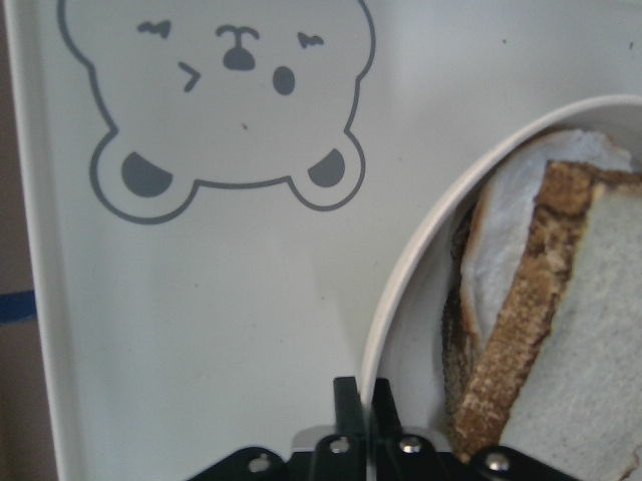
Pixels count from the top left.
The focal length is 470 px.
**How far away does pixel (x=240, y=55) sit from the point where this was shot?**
about 181mm

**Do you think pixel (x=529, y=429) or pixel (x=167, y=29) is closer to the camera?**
pixel (x=529, y=429)

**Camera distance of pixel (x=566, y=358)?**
about 148mm

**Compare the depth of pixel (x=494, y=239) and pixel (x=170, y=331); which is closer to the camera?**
pixel (x=494, y=239)

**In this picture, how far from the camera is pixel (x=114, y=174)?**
about 169mm

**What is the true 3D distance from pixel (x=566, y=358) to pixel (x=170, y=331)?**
about 143mm

